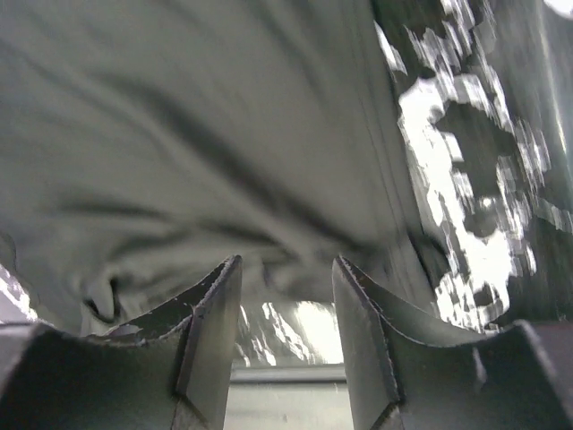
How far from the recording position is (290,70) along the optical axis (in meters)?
0.21

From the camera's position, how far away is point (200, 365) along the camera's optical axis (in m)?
0.08

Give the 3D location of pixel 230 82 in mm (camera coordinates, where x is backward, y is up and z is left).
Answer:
(-231, 90, 39)

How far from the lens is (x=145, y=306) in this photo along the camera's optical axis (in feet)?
1.34

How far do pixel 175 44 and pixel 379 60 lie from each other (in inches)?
5.20

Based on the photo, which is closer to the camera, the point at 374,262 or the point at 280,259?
the point at 374,262

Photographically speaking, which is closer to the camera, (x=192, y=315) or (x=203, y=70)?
(x=192, y=315)

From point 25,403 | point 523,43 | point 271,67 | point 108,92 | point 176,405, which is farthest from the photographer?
point 108,92

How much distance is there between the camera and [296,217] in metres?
0.27

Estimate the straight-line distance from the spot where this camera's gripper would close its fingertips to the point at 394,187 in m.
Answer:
0.12

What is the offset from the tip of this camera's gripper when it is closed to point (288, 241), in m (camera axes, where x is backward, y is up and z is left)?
(-0.137, 0.001, -0.001)

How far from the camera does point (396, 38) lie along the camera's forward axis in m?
0.19

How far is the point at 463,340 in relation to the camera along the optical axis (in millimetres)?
66

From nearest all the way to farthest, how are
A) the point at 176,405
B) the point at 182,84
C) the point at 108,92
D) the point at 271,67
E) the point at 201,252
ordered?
1. the point at 176,405
2. the point at 271,67
3. the point at 182,84
4. the point at 108,92
5. the point at 201,252

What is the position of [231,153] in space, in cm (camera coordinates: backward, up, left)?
(-25.9, 4.8, 4.3)

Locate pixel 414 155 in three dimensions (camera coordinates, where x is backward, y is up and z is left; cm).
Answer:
(-21.6, 3.9, -7.7)

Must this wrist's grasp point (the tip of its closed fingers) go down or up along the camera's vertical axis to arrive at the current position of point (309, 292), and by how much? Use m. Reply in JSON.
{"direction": "down", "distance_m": 0.045}

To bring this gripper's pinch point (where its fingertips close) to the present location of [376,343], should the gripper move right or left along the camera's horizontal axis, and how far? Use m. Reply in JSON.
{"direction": "right", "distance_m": 0.021}

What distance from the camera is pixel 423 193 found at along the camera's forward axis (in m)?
0.23

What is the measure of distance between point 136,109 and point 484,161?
0.24 m

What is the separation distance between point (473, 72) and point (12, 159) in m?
0.41

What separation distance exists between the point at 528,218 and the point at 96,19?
31.3cm

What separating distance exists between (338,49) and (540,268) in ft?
0.62

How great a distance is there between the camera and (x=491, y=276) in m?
0.24

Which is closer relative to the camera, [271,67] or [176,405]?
[176,405]

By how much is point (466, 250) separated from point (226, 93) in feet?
0.64

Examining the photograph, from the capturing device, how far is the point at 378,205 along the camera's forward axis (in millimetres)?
243
